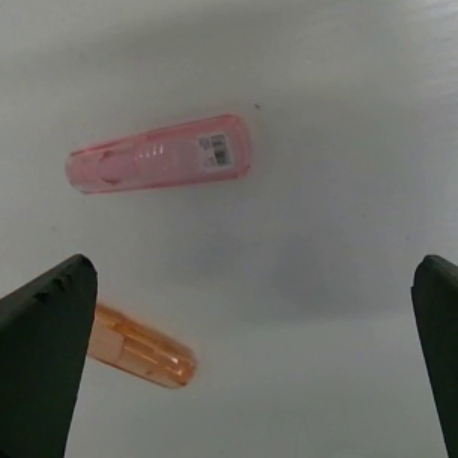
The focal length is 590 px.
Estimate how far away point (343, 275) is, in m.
0.26
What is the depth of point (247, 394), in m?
0.29
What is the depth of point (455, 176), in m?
0.24
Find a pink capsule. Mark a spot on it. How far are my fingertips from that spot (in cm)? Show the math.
Where the fingertips would meet: pixel (253, 269), depth ≈ 14.9 cm
Pink capsule: pixel (201, 150), depth ≈ 24.0 cm
Forward = object depth - fingertip depth = 24.0 - 14.9 = 9.1 cm
Right of the fingertips ≈ -2.2 cm
Down from the fingertips ≈ -3.4 cm
Straight-line distance = √(forward² + right² + down²) = √(9.1² + (-2.2)² + (-3.4)²) = 10.0 cm
